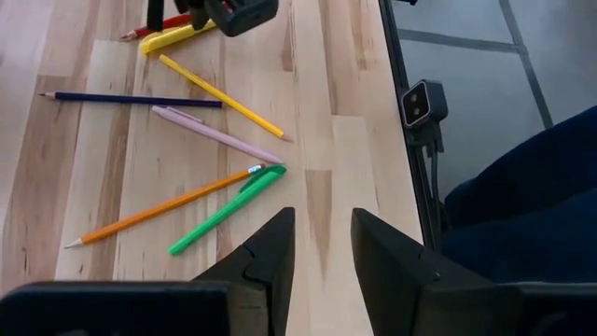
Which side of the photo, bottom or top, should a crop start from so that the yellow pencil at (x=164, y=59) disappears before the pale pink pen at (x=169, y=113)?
Top.

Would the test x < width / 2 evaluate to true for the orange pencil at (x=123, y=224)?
Yes.

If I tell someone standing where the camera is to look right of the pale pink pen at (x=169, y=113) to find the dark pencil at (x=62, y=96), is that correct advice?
No.

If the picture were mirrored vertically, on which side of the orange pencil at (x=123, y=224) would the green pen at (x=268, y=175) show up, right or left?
Right.

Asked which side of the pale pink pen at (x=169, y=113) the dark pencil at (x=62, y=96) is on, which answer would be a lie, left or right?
Right.

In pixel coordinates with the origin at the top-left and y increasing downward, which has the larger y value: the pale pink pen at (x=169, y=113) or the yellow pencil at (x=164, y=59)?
The pale pink pen.

